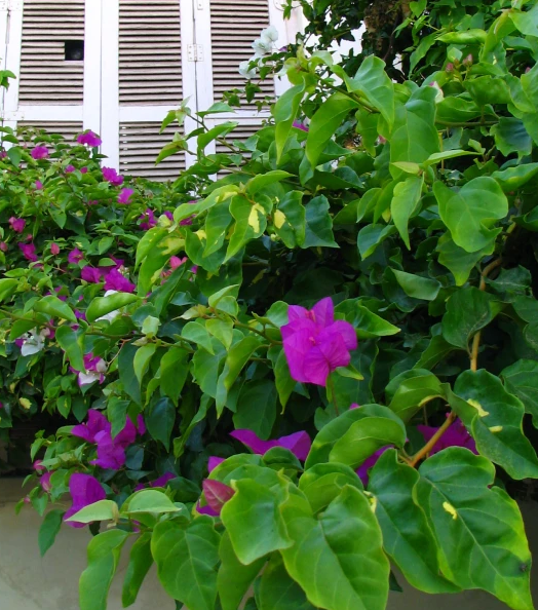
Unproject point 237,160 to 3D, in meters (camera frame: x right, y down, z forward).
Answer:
(-0.04, -0.19, 0.98)

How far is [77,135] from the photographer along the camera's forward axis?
7.10 feet

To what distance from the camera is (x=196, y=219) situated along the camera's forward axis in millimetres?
837

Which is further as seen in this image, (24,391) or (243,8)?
(243,8)

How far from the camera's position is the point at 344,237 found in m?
0.86

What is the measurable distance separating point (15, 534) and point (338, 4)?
1636 millimetres

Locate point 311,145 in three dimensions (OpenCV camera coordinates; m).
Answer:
(0.04, -0.14, 0.63)

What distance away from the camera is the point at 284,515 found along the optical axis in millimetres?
388

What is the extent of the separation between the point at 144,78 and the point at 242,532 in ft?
8.49

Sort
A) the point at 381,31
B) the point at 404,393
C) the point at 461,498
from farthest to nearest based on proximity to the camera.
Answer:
the point at 381,31 → the point at 404,393 → the point at 461,498

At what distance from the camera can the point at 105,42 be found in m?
2.77

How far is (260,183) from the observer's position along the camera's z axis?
26.5 inches

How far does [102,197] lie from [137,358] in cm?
120

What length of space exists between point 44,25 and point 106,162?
0.63m

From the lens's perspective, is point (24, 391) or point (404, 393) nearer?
point (404, 393)

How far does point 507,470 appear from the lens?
478 millimetres

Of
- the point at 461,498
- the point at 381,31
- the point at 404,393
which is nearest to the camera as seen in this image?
the point at 461,498

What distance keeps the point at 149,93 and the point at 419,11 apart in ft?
4.71

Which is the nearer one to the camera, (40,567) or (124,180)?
(40,567)

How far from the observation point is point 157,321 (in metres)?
0.70

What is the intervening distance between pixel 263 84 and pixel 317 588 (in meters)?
2.54

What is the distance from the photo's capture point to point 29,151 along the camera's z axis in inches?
82.3

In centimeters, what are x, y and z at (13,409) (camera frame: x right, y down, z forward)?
(-56, 23, 162)
